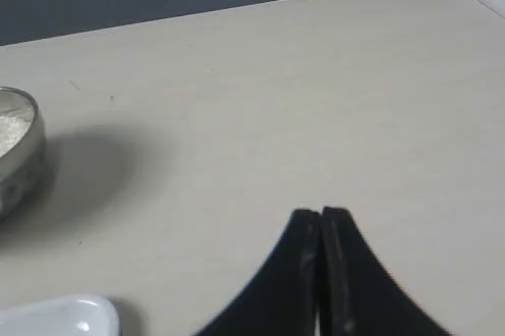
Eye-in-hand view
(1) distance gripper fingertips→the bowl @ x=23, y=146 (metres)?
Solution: 0.297 metres
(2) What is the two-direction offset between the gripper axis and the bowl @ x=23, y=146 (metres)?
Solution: 0.198 metres to the left / 0.069 metres down
